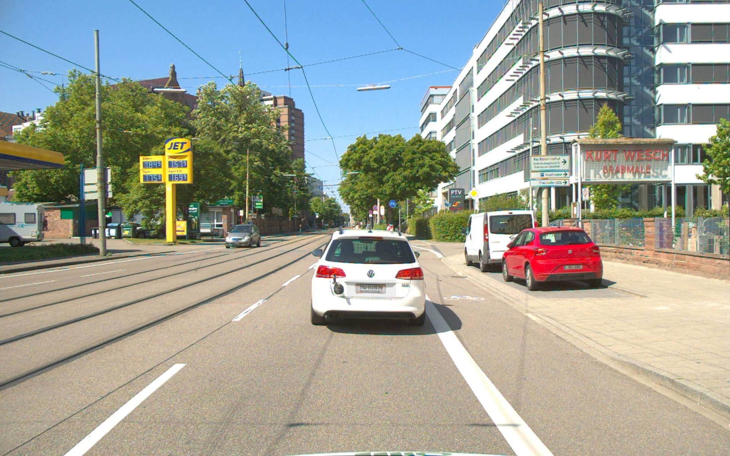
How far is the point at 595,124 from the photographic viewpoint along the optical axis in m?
43.2

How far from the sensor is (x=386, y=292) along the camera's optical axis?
832cm

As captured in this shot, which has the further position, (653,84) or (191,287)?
(653,84)

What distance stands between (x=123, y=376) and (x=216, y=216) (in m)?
65.6

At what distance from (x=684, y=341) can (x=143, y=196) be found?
52.3 metres

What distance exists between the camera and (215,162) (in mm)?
56894

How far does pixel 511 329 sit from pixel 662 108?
2009 inches

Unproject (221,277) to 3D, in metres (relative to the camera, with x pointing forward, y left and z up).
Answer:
(17.25, 4.21, -1.44)

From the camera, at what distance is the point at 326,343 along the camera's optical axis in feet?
26.1

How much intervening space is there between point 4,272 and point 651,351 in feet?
76.3

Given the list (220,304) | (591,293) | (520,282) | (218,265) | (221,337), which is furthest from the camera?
(218,265)

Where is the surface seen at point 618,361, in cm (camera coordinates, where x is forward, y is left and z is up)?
(707, -285, -151)

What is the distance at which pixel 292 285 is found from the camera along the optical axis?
1519 centimetres

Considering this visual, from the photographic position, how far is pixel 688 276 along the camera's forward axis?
1439 cm

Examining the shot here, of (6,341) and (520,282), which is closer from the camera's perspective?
(6,341)

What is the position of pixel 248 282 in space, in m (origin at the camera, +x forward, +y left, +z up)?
(16.18, 3.24, -1.45)

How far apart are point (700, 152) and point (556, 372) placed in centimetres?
3057

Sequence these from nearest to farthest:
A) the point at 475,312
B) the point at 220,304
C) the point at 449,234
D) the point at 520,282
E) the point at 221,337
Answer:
the point at 221,337 < the point at 475,312 < the point at 220,304 < the point at 520,282 < the point at 449,234

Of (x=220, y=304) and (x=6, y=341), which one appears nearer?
(x=6, y=341)

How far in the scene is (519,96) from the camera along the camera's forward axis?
176ft

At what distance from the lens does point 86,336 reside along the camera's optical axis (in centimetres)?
845

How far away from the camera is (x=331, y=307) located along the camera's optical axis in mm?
8151

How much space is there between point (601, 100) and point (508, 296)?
38.2 metres
